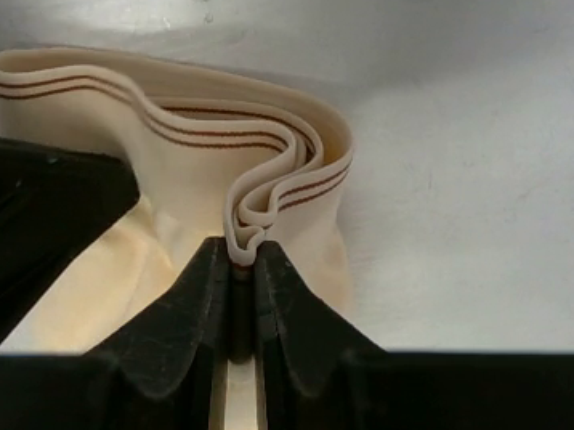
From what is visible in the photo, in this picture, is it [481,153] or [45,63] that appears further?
[481,153]

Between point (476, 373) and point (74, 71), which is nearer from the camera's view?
point (476, 373)

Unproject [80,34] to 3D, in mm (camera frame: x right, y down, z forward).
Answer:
(-59, -51, 173)

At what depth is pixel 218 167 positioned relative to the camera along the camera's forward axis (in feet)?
0.571

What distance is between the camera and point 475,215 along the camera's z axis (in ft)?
0.689

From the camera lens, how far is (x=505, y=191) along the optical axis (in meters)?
0.205

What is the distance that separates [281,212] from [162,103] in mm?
51

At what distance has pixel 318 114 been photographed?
0.579 ft

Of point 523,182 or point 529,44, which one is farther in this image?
point 523,182

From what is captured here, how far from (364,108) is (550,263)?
88 mm

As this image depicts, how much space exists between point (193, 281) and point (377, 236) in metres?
0.111

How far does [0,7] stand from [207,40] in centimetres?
5.9

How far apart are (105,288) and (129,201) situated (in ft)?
0.144

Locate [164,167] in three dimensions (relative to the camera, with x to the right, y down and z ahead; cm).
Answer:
(-3.5, -1.3, 17.5)

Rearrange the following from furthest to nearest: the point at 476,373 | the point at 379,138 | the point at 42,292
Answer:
1. the point at 379,138
2. the point at 42,292
3. the point at 476,373

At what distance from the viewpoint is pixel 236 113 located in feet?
0.585

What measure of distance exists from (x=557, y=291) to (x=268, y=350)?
0.566 ft

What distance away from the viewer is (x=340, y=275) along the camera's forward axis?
8.49 inches

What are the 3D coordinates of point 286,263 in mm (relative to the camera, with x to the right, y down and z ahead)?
(0, 9, 126)

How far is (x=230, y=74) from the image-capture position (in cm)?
17.8

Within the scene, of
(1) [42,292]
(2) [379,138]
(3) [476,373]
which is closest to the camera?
(3) [476,373]

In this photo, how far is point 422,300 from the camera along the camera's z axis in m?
0.229

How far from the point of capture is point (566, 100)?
18.8 cm
